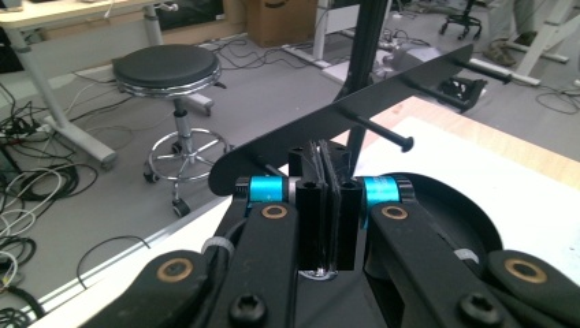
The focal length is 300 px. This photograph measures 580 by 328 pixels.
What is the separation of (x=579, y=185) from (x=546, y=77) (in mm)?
2693

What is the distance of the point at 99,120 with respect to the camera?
1.53m

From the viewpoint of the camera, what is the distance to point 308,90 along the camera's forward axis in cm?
190.9

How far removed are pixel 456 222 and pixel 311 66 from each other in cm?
201.7

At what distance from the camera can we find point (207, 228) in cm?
33.8

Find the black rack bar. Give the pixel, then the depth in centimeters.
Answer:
[356, 112], 18.0 centimeters

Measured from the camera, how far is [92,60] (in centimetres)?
134.2

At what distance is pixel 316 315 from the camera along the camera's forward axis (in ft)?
0.86

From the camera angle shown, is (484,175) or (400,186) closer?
(400,186)

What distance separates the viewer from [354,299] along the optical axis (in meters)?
0.28

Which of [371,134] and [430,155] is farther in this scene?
[371,134]

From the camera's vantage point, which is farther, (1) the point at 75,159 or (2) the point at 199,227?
(1) the point at 75,159

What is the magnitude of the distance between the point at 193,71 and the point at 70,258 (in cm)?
73.2

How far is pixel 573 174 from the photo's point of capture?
43.7 centimetres

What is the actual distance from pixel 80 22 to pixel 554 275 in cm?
164.1

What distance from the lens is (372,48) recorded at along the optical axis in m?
1.24

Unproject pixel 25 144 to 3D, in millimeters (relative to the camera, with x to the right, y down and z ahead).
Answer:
(-1220, -92, 1357)

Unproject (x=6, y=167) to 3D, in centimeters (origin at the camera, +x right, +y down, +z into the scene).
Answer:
(-112.7, 1.3, 117.1)
